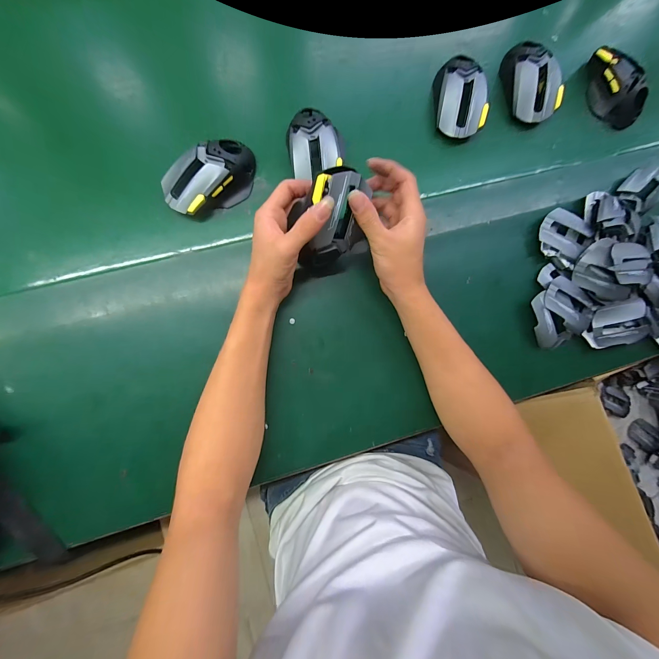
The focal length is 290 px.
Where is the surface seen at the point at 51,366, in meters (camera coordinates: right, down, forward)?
(-0.322, 0.042, 0.339)

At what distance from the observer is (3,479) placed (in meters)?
0.32

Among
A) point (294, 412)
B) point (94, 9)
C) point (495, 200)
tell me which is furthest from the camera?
point (94, 9)

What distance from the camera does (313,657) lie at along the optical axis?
0.20 meters

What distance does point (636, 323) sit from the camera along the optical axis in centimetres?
40.2

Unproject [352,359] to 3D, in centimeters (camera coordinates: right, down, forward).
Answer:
(3.0, 3.8, 37.6)

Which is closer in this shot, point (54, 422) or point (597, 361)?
point (54, 422)

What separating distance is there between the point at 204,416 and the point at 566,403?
536 mm

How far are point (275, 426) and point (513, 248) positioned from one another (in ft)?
1.31

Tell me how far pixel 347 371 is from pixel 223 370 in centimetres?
15.2

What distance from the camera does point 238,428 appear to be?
30.5cm

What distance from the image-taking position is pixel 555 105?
0.40 metres

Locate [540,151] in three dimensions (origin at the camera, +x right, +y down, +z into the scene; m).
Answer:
(0.306, -0.259, 0.425)

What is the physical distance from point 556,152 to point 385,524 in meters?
0.56

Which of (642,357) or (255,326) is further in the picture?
(642,357)

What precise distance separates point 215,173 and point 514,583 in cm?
47.3

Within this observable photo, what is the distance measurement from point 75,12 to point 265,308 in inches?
36.09

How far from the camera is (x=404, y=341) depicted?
36.7 cm

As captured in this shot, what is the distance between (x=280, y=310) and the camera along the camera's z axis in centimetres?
37.0

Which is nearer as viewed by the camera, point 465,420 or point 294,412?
point 465,420

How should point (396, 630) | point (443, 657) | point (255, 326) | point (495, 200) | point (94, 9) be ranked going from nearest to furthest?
point (443, 657), point (396, 630), point (255, 326), point (495, 200), point (94, 9)

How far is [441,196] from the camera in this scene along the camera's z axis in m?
0.40

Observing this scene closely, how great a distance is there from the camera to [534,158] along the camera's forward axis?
42.4 centimetres
